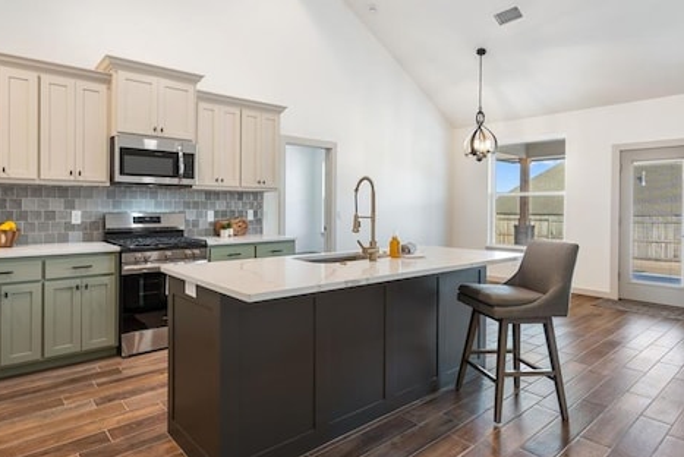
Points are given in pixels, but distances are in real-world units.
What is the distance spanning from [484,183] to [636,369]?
4.14m

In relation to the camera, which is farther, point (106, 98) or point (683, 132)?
point (683, 132)

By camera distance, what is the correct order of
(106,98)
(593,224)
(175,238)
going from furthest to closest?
(593,224) → (175,238) → (106,98)

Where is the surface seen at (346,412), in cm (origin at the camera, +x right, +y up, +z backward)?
(1, -97, -232)

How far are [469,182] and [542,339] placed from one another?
364 centimetres

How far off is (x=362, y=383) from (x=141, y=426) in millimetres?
1248

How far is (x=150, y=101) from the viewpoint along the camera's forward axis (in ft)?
11.5

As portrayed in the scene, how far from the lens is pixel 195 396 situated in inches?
79.2

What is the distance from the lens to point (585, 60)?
528 centimetres

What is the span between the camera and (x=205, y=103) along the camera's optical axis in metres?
4.02

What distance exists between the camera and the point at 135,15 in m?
3.82

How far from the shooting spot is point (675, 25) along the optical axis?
14.8 ft

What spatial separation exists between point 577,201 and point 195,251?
5.27 metres

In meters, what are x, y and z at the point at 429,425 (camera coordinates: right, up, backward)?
(0.48, -1.09, -2.49)

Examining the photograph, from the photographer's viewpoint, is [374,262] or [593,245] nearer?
[374,262]

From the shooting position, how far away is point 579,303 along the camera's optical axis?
18.7 feet

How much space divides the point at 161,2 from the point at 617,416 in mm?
4924

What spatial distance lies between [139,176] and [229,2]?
2.34 m

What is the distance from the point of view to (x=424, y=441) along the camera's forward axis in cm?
233

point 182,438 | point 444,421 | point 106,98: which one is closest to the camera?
point 182,438

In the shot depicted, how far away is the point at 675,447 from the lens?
240 cm

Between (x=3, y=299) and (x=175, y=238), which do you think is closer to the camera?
(x=3, y=299)

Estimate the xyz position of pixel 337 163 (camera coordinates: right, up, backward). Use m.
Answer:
(-0.08, 0.88, -5.69)
